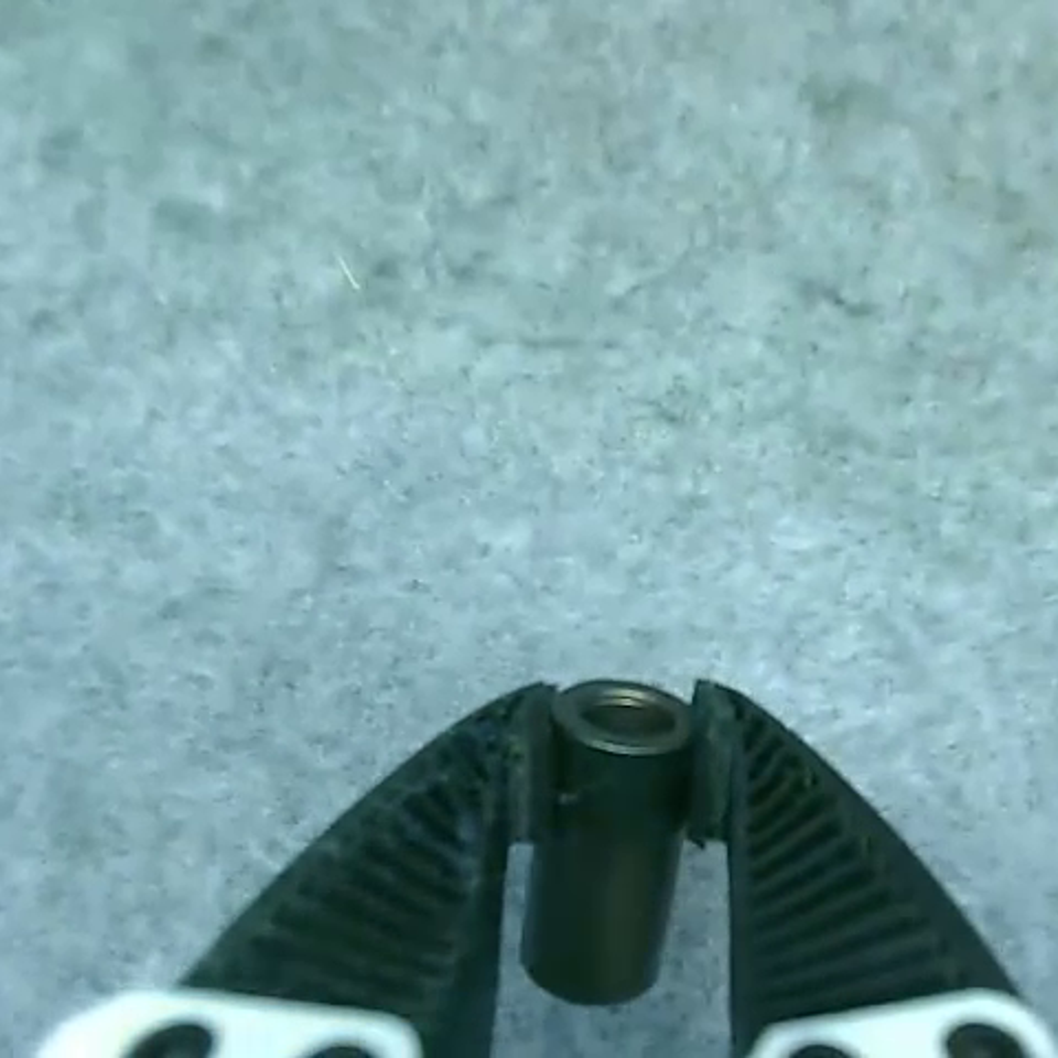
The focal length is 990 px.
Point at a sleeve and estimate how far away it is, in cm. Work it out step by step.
Location: (611, 860)
Edge pixels: (585, 1004), (614, 682)
Size in pixels = √((614 − 585)² + (1004 − 682)²) = 323 px
Actual size ≈ 3.7 cm
Depth = focal length × actual size / size in pixels = 990 × 3.7 / 323 = 11.3 cm
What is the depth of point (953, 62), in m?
0.14
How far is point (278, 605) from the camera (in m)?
0.17
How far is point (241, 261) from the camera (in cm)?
15.7
